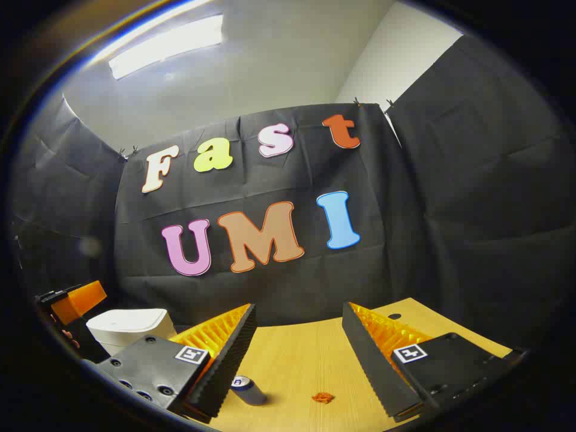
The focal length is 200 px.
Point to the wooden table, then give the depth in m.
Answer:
[300, 354], 0.487 m

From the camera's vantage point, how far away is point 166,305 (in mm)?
794

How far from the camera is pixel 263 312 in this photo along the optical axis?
0.822 meters

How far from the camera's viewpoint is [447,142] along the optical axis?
2.159ft

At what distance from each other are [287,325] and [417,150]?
4.098 ft

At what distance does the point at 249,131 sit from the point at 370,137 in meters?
0.713

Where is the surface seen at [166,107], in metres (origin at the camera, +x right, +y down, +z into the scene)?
(-1.435, -1.518, 1.656)

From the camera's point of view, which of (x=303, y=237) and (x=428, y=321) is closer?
(x=428, y=321)

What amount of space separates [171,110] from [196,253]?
2.108 m

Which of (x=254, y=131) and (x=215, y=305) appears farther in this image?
(x=254, y=131)

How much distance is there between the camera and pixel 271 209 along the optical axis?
3.103ft

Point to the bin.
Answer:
(127, 330)

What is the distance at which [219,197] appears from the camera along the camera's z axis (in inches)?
38.22

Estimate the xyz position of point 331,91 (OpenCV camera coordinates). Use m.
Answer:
(0.616, -2.126, 2.341)

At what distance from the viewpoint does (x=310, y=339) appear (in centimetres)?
59.3

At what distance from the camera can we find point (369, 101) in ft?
5.144

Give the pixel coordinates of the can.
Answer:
(248,390)

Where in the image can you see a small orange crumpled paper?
(323, 398)

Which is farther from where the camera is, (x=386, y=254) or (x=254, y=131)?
(x=254, y=131)

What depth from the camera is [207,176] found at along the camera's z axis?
3.287ft

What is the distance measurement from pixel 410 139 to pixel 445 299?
1.067m
